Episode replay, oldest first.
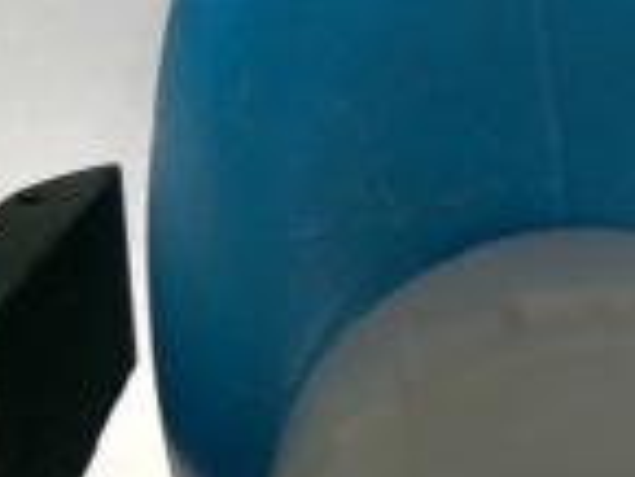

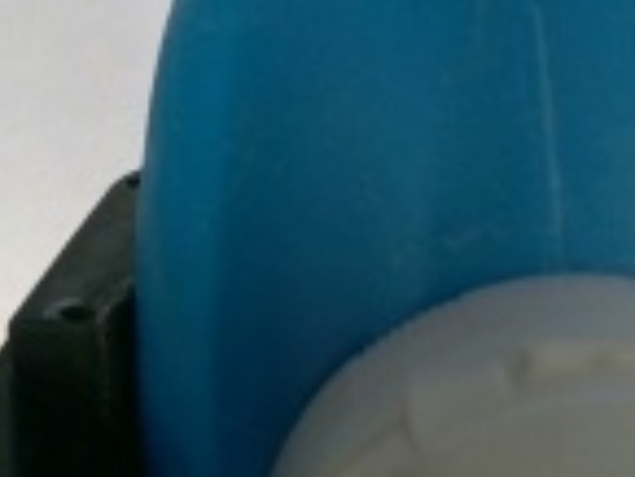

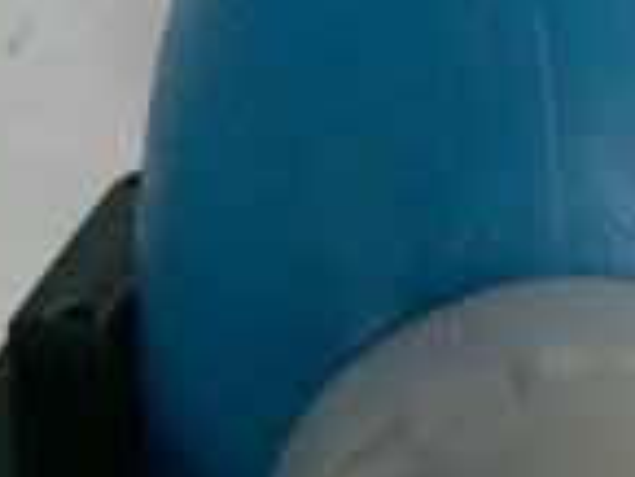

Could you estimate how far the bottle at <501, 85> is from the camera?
7.0 cm.

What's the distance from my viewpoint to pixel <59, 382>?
8.1 cm.

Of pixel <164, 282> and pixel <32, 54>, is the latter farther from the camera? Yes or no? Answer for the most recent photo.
Yes.

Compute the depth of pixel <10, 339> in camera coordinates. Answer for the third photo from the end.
7.8 cm.

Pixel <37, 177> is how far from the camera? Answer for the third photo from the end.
23.1 cm.

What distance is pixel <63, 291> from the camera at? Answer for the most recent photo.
8.7 cm.

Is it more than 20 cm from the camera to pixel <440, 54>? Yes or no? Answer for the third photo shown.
No.

